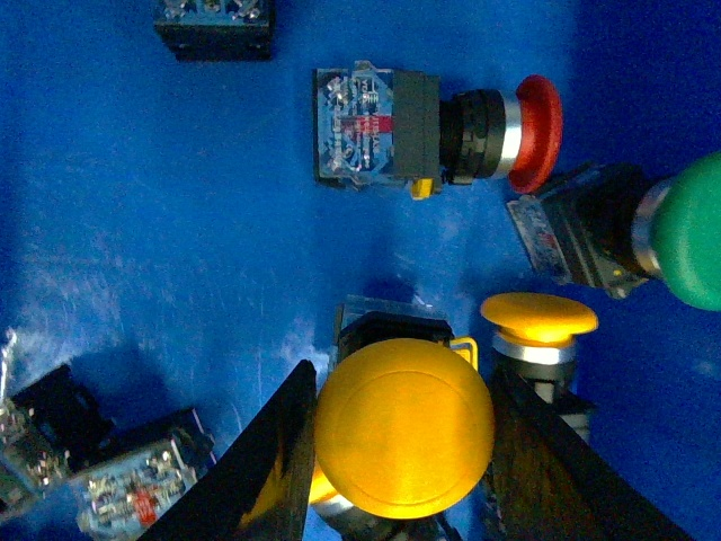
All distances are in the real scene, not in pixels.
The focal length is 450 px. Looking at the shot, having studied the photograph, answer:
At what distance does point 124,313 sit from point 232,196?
56 millimetres

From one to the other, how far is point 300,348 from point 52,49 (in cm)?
13.1

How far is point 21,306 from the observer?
0.152m

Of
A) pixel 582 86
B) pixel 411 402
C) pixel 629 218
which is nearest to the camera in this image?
pixel 411 402

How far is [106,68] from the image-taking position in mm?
151

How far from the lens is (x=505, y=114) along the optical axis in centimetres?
13.7

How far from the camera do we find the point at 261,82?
0.158 meters

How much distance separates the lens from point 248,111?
15.8 cm

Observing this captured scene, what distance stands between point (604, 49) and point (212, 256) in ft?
0.542

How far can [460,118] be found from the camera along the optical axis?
0.456 ft

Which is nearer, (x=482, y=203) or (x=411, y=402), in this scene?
(x=411, y=402)

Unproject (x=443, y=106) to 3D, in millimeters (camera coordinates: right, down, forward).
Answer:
(26, -54, 142)

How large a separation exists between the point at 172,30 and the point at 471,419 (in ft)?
0.436

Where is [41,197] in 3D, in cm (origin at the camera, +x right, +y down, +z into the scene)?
(-10.8, -2.7, 15.1)

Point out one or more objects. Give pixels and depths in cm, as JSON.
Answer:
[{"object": "yellow button", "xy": [402, 433], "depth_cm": 8.5}, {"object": "red button", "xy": [434, 125], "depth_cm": 13.6}, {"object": "green button", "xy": [690, 231], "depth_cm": 10.0}]

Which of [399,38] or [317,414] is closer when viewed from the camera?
[317,414]

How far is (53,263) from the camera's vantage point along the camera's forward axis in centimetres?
15.3

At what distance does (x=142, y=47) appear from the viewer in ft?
0.499
